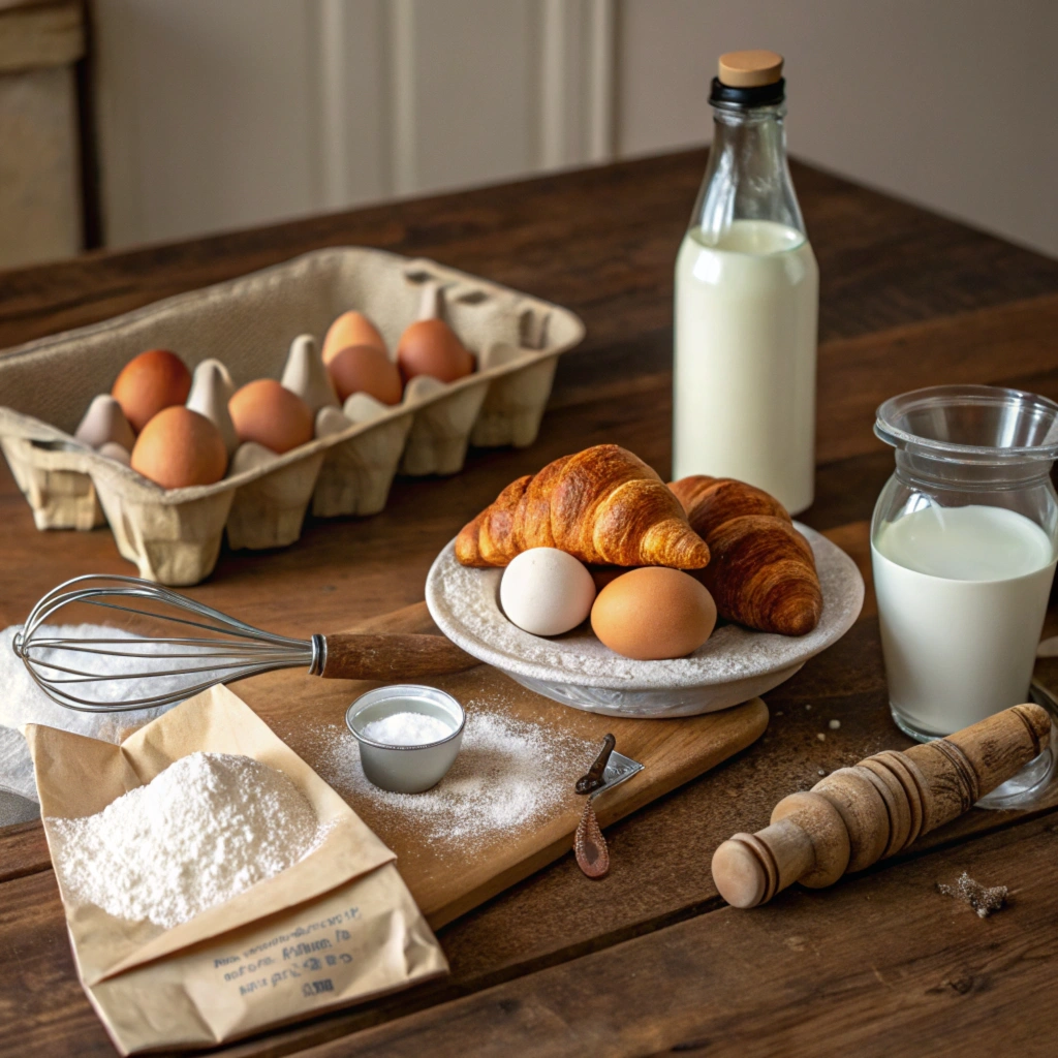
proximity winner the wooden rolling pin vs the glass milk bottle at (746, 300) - The wooden rolling pin
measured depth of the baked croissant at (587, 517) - 36.8 inches
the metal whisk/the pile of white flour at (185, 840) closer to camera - The pile of white flour
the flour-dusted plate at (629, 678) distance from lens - 35.5 inches
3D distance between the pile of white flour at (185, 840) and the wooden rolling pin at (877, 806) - 11.2 inches
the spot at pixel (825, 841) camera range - 32.8 inches
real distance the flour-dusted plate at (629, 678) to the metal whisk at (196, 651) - 9.3 inches
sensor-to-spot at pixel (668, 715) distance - 36.8 inches
